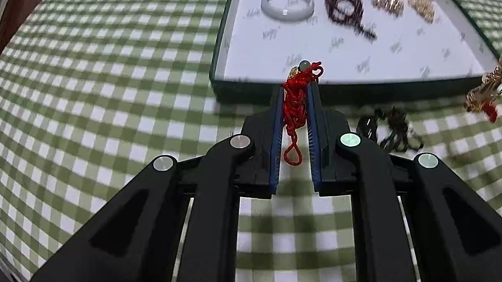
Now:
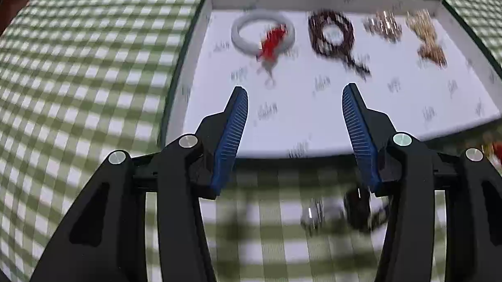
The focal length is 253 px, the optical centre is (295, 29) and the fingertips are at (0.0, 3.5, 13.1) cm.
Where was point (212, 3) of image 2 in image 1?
out of view
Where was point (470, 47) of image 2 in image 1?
[463, 24]
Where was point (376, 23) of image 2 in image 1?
[382, 0]
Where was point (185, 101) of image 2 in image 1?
[225, 53]
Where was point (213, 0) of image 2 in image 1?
out of view
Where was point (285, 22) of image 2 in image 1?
out of view
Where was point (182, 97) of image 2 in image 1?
[224, 49]
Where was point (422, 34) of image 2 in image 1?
[421, 10]
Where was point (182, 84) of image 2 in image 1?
[223, 41]
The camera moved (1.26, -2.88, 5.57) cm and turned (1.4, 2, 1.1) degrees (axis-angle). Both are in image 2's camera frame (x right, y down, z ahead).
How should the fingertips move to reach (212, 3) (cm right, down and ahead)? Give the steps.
Same point in image 1: out of view, so can't triangulate
Estimated depth: about 29.7 cm
Right of the camera: about -10.3 cm
Down from the camera: about -3.2 cm
From the fingertips = (right, down, depth) - fingertips = (-10.3, -3.2, 29.7) - (0.0, 3.5, 13.1) = (-10.3, -6.7, 16.6) cm
Would the fingertips close on that exact spot? no
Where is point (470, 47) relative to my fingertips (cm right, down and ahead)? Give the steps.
Same point in image 1: (463, 24)
Lens distortion: too large to triangulate
Estimated depth: about 27.0 cm
Right of the camera: about 22.6 cm
Down from the camera: about 2.3 cm
From the fingertips = (right, down, depth) - fingertips = (22.6, 2.3, 27.0) - (0.0, 3.5, 13.1) = (22.6, -1.2, 13.9) cm
Would the fingertips close on that exact spot? no
